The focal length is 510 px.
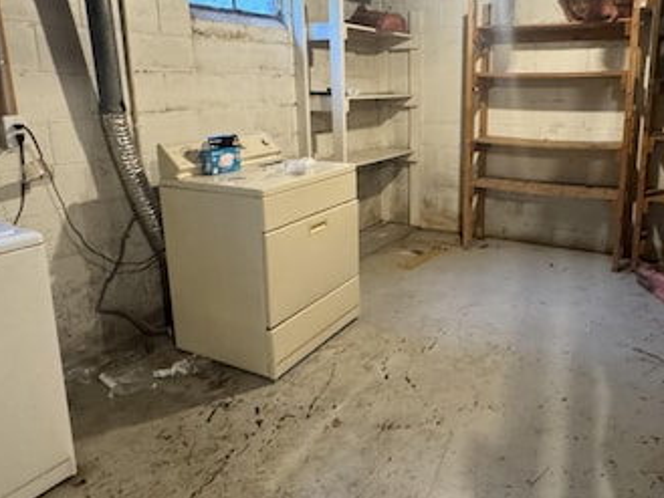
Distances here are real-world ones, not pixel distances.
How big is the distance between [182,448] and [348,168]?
1.33 metres

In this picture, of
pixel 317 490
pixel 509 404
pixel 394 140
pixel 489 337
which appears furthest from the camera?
pixel 394 140

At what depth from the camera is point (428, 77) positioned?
399cm

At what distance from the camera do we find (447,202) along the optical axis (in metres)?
4.23

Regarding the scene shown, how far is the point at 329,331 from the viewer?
261 cm

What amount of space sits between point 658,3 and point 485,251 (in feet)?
6.64

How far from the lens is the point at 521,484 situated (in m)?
1.67

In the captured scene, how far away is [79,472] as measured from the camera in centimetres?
191

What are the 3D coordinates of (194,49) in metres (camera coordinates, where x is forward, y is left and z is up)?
(2.69, 0.69, 1.05)

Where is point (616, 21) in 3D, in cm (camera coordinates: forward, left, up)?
(288, -182, 145)

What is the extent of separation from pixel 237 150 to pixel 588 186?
2570mm

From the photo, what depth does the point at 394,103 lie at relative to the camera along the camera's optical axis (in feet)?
13.7

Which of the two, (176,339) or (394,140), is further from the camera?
(394,140)

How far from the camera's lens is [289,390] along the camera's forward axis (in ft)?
7.40

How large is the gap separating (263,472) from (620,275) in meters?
2.59

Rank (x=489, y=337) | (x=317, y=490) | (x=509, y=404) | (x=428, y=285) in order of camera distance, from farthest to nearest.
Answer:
1. (x=428, y=285)
2. (x=489, y=337)
3. (x=509, y=404)
4. (x=317, y=490)

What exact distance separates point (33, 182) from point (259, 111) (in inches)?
49.7

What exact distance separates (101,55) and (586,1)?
2.81 metres

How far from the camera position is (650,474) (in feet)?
5.36

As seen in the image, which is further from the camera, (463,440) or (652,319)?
(652,319)

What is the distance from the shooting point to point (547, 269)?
132 inches

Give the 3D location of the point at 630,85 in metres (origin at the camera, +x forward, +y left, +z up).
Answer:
(2.92, -1.91, 1.04)
